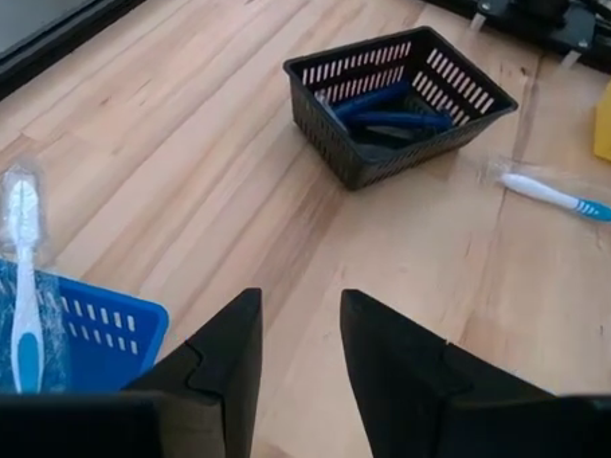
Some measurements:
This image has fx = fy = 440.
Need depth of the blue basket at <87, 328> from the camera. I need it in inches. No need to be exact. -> 9
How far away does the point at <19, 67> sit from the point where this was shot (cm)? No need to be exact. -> 32
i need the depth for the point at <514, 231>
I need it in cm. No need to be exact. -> 35
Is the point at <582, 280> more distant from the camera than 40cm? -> no
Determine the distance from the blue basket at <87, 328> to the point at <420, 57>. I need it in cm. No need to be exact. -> 35
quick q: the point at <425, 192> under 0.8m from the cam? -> yes
